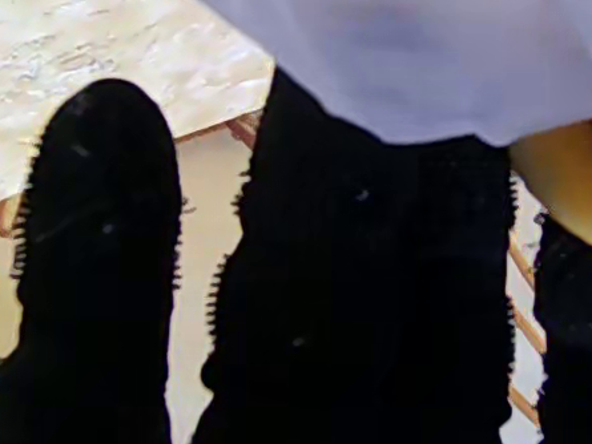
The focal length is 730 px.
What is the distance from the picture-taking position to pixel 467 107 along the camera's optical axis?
0.285 ft

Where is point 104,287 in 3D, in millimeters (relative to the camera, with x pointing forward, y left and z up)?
(100, 24, -8)

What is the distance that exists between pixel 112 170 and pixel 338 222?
3.2 cm

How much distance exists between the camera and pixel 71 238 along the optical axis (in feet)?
0.326

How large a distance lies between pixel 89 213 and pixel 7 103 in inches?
11.01

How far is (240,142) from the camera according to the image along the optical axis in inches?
20.60

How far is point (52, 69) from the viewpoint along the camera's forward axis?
35.0cm

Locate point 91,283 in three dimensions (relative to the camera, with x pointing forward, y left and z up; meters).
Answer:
(0.099, 0.025, -0.007)

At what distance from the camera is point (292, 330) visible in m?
0.084

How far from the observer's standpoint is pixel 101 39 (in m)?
0.348

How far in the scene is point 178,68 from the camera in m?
0.409

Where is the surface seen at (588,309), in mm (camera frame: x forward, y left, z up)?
(110, -46, -14)

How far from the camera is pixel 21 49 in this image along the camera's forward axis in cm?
32.5

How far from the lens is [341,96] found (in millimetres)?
91
